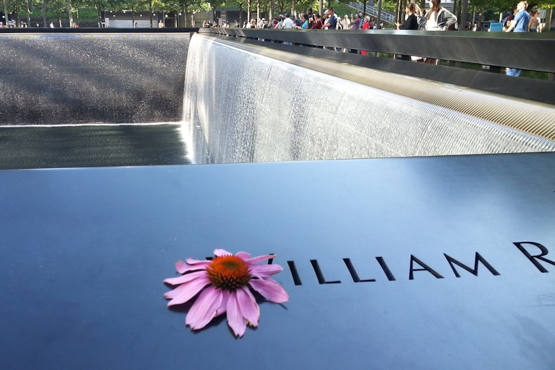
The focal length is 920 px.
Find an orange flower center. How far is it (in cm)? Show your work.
Location: (228, 273)
Edge pixels: (206, 269), (250, 276)
Size in pixels = sqrt((250 - 206)^2 + (276 - 269)^2) = 45 px
Physical size: about 3.3 cm
Depth = focal length * physical size / size in pixels = 920 * 3.3 / 45 = 67.5 cm
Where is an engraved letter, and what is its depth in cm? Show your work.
Location: (468, 269)
Edge pixels: (448, 262), (500, 274)
Size in pixels = sqrt((500 - 448)^2 + (274 - 262)^2) = 53 px
Physical size: about 4.1 cm
Depth = focal length * physical size / size in pixels = 920 * 4.1 / 53 = 71.2 cm
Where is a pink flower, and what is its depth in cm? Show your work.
Location: (225, 288)
Edge pixels: (164, 294), (281, 286)
Size in pixels = sqrt((281 - 164)^2 + (294 - 286)^2) = 117 px
Physical size: about 8.4 cm
Depth = focal length * physical size / size in pixels = 920 * 8.4 / 117 = 66.1 cm
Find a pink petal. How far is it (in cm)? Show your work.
Location: (186, 290)
Edge pixels: (167, 302), (208, 279)
Size in pixels = sqrt((208 - 167)^2 + (302 - 279)^2) = 47 px
Physical size: about 3.3 cm
Depth = focal length * physical size / size in pixels = 920 * 3.3 / 47 = 64.6 cm
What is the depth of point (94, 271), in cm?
67.6
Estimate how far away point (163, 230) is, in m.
0.743
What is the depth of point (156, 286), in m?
0.661
